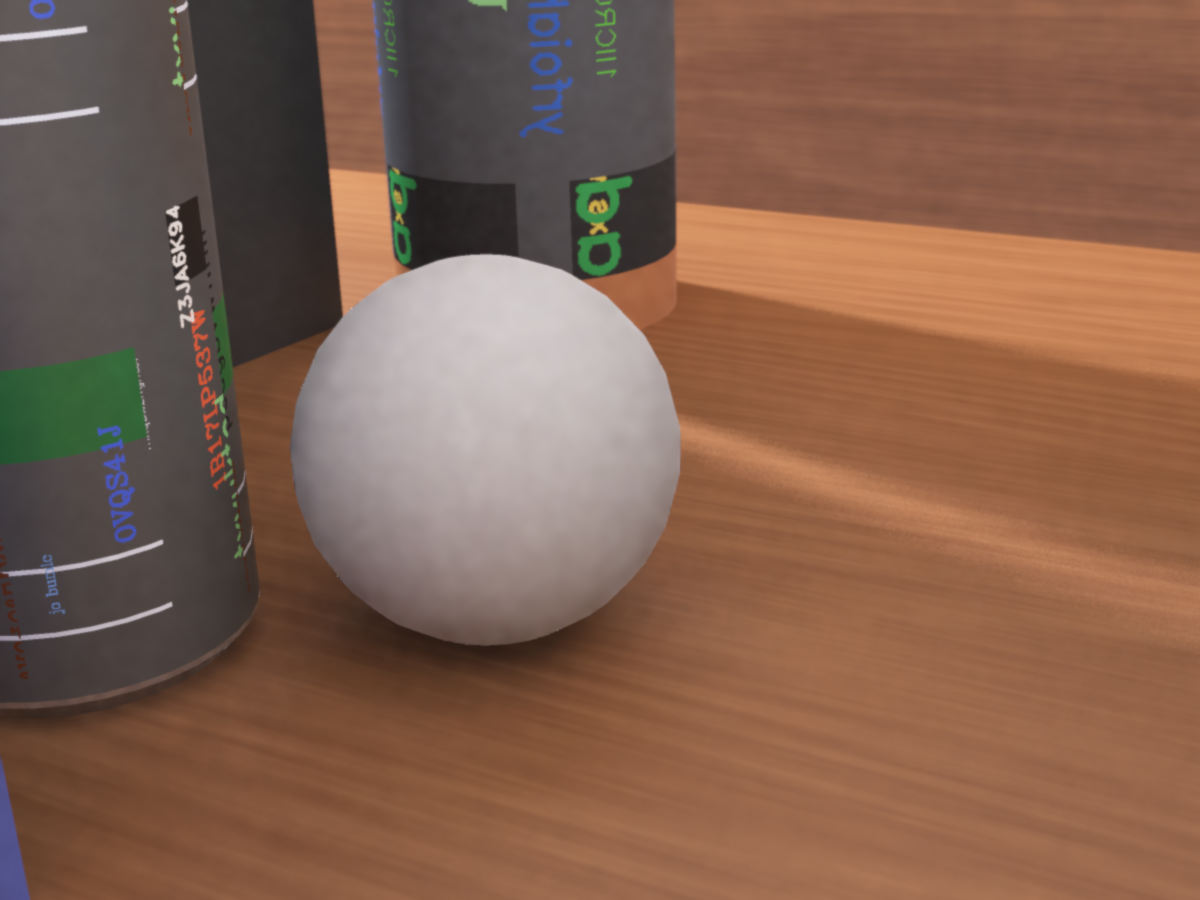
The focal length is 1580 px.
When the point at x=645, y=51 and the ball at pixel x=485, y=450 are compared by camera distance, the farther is the point at x=645, y=51.
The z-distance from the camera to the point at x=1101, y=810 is 19.4 centimetres.
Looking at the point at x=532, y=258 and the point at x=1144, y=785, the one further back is the point at x=532, y=258.
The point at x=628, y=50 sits 34.7 centimetres from the camera.
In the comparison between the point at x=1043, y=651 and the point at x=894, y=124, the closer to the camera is the point at x=1043, y=651.
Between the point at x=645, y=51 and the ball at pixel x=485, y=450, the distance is 17.4 centimetres.
